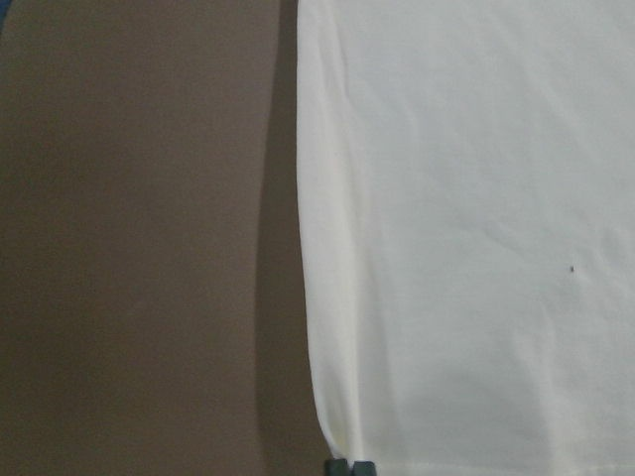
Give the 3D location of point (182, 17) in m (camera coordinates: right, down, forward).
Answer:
(-0.061, -0.100, 0.206)

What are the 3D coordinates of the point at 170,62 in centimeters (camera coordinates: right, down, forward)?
(-6.4, -7.7, 20.1)

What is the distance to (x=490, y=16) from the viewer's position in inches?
9.24

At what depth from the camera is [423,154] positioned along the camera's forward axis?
0.212 meters

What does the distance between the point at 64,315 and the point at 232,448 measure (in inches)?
3.18

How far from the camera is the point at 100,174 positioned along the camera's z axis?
0.611 feet

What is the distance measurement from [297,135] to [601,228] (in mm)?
151

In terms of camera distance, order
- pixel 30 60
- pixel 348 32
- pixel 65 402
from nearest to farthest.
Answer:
pixel 65 402
pixel 30 60
pixel 348 32

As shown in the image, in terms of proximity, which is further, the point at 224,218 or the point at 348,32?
the point at 348,32

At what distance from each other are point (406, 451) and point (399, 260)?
77 millimetres

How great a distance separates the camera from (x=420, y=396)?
0.189m

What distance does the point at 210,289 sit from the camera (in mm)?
185

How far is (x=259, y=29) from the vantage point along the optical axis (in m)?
0.211

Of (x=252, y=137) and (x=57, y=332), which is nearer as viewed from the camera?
(x=57, y=332)

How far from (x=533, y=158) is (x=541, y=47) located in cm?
6.3

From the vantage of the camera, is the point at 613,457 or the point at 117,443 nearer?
the point at 117,443

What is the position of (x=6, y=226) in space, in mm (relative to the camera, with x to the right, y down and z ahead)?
(-119, -5, 176)

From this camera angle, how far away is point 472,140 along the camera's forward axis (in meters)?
0.218

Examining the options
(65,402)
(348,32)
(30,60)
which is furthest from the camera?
(348,32)

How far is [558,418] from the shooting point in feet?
0.639

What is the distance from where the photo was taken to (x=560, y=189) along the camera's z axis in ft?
0.727

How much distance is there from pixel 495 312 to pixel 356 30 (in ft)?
0.476

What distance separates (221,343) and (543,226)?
0.154 metres
